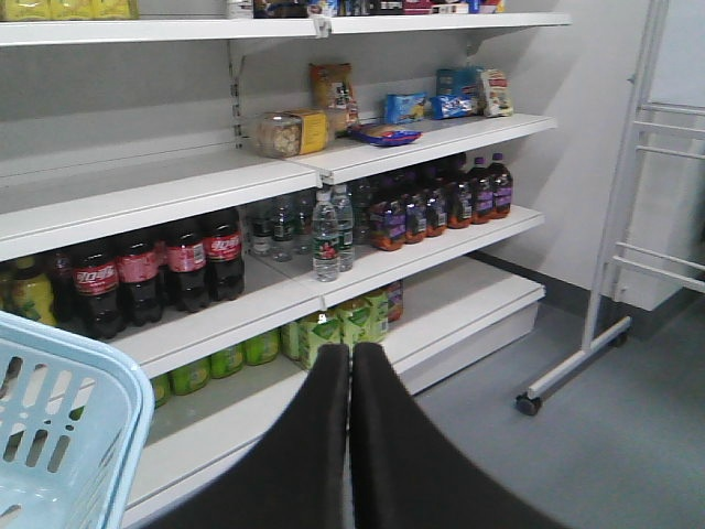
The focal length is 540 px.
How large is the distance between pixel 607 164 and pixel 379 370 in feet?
6.11

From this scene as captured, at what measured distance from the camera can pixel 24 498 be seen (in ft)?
1.31

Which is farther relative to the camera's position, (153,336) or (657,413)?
(657,413)

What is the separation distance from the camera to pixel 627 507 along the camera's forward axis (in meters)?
1.21

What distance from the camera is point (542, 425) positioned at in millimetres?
1449

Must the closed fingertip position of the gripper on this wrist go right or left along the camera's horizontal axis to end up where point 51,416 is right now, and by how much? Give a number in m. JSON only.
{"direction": "left", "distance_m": 0.218}

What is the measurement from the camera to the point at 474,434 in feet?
4.67

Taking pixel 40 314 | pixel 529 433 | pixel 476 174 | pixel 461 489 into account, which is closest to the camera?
pixel 461 489

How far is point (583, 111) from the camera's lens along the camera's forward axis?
1.77m

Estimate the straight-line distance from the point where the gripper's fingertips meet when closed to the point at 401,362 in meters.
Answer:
1.37

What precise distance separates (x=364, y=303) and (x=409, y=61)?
77.8 centimetres

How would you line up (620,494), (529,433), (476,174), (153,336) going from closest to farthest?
(153,336) < (620,494) < (529,433) < (476,174)

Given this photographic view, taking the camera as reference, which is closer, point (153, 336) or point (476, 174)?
point (153, 336)

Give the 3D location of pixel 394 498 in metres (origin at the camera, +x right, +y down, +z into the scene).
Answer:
(0.005, 0.029, 0.063)

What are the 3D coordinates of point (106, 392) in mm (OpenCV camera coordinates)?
(-166, 99, 375)

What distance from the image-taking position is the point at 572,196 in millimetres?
1877

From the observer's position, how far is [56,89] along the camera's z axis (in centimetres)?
110.5

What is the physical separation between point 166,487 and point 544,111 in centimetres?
159.4

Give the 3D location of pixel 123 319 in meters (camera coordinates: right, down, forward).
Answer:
(-0.461, 0.144, 1.120)

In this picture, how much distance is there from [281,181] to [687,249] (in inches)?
57.02

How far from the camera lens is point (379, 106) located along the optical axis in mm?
1654

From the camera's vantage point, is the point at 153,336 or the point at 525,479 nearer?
the point at 153,336

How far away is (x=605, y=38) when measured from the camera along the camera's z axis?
5.416ft

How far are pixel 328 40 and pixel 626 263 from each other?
1.00 m

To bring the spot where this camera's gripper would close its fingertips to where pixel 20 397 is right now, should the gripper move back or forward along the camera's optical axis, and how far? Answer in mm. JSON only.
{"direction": "forward", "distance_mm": 266}

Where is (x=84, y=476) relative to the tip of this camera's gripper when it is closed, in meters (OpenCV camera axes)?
(-0.184, 0.128, 0.260)

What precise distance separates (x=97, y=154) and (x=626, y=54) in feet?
4.84
